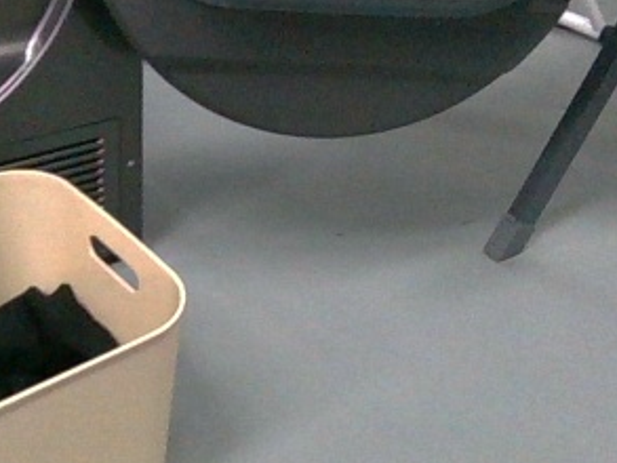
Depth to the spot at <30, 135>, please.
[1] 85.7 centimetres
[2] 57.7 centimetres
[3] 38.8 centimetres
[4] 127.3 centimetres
1
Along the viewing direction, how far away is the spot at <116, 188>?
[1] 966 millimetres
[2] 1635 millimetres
1
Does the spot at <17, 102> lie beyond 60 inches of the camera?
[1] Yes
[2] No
2
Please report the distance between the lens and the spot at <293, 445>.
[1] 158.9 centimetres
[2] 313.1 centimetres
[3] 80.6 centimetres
3
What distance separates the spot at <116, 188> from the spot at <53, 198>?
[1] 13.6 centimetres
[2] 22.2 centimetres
2
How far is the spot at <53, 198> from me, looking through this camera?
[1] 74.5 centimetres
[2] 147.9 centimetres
1
